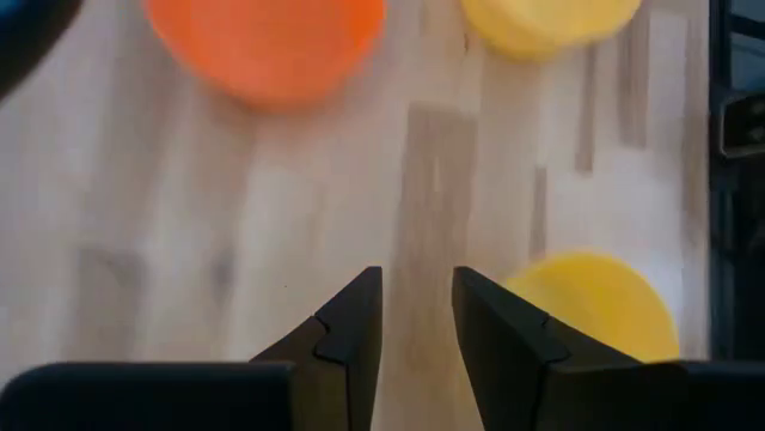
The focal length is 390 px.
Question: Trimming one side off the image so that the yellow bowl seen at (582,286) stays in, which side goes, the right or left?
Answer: left

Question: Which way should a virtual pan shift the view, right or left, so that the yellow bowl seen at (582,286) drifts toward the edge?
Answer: left

